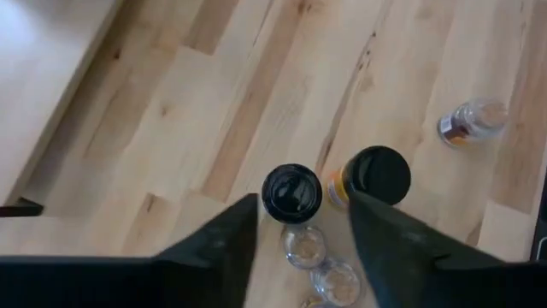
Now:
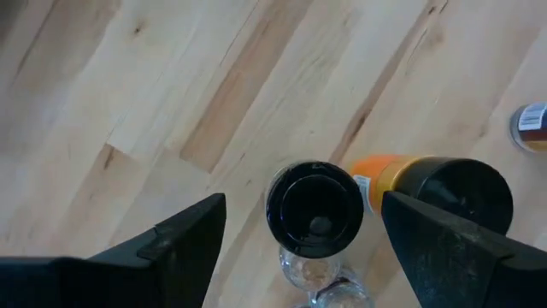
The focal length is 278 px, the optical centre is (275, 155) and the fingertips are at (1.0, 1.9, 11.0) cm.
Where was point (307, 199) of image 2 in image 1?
[287, 186]
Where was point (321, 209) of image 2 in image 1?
[297, 190]
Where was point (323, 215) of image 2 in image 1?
[299, 193]
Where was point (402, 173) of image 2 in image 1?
[345, 167]
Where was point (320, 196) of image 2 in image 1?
[295, 183]
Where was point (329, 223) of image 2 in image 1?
[304, 199]
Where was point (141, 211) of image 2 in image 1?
[177, 237]
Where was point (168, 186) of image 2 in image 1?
[195, 217]
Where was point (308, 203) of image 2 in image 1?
[288, 188]
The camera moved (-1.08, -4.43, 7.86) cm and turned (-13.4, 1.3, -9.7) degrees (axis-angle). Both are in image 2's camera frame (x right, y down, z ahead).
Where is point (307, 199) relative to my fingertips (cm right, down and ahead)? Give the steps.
In image 1: (287, 186)
Lens distortion: small
Corrected for the turn = (287, 186) rotated by (13.4, -1.3, 9.7) degrees = (281, 122)
Shift in y = 122 - 199 = -77 px
Pixels from centre = 122 - 155 = -33 px
Depth = (focal length * move down - pixels from centre * move ahead) / shift = (278 * (-4.43) - (-33) * 7.86) / (-77) = (-1231.54 - (-259.38)) / (-77) = -972.16 / (-77) = 12.6 cm
Right of the camera = (x - centre x) * depth / focal length = (307 - 275) * 12.6 / 278 = 1.5 cm
Down from the camera = (y - centre y) * depth / focal length = (199 - 155) * 12.6 / 278 = 2.0 cm
From the fingertips = (right, down, depth) - fingertips = (1.5, 2.0, 12.6) - (1.0, 1.9, 11.0) = (0.5, 0.1, 1.6) cm
Between the fingers? no
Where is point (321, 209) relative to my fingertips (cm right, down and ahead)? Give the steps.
In image 1: (297, 190)
Lens distortion: small
Corrected for the turn = (297, 190) rotated by (13.4, -1.3, 9.7) degrees = (290, 128)
Shift in y = 128 - 209 = -81 px
Pixels from centre = 128 - 155 = -27 px
Depth = (focal length * move down - pixels from centre * move ahead) / shift = (278 * (-4.43) - (-27) * 7.86) / (-81) = (-1231.54 - (-212.22)) / (-81) = -1019.32 / (-81) = 12.6 cm
Right of the camera = (x - centre x) * depth / focal length = (321 - 275) * 12.6 / 278 = 2.1 cm
Down from the camera = (y - centre y) * depth / focal length = (209 - 155) * 12.6 / 278 = 2.4 cm
From the fingertips = (right, down, depth) - fingertips = (2.1, 2.4, 12.6) - (1.0, 1.9, 11.0) = (1.1, 0.5, 1.6) cm
Between the fingers? maybe
